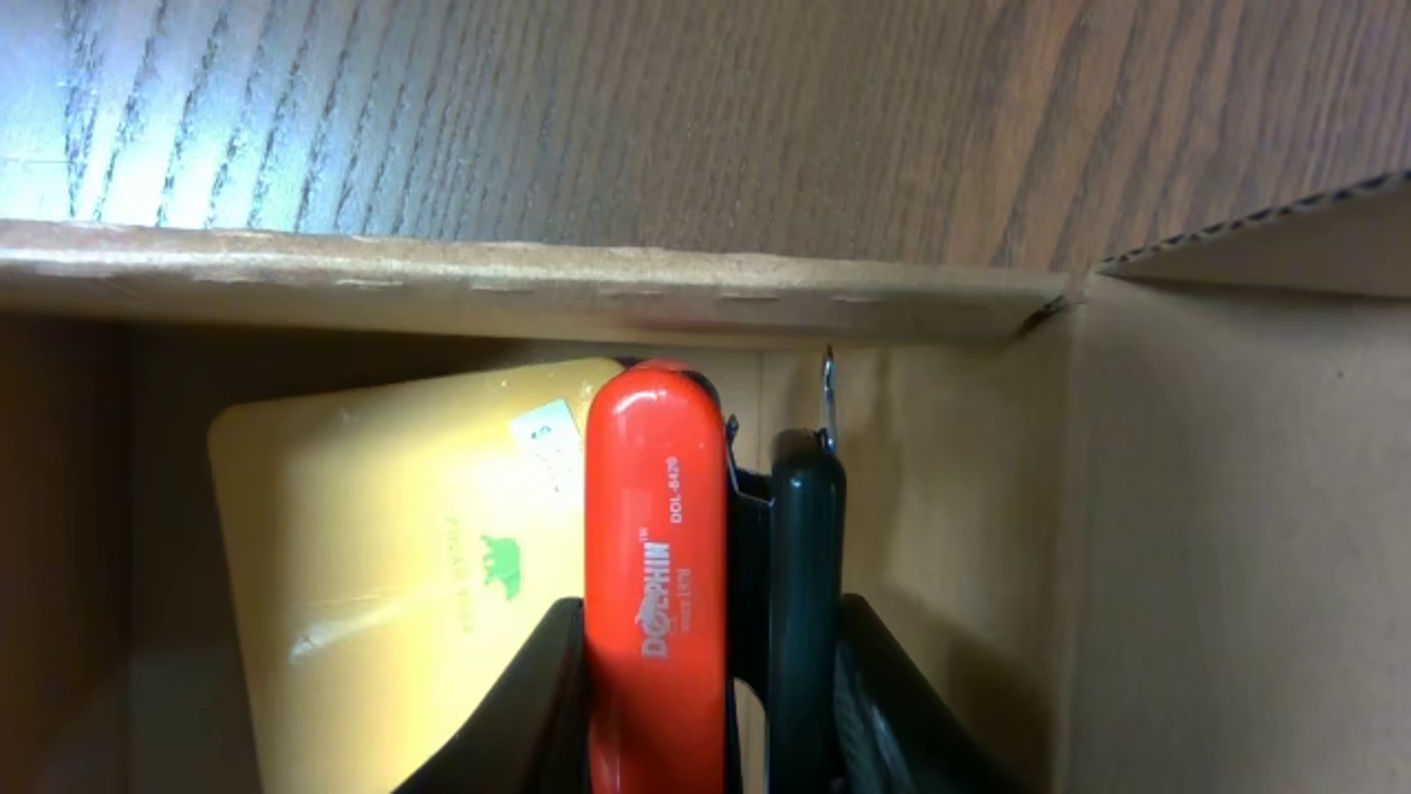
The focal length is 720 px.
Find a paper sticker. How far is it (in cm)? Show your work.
Pixel: (541, 428)
Opposite edges: (536, 408), (571, 503)
Apparent size = sqrt((571 - 536)^2 + (503 - 408)^2) = 101 px
Real size ≈ 2.1 cm
Depth = focal length * real size / apparent size = 720 * 2.1 / 101 = 15.0 cm
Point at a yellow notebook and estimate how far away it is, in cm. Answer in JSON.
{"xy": [400, 488], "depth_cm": 14.1}
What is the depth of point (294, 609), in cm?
13.8
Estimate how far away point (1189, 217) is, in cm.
18.3
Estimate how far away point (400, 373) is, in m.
0.15
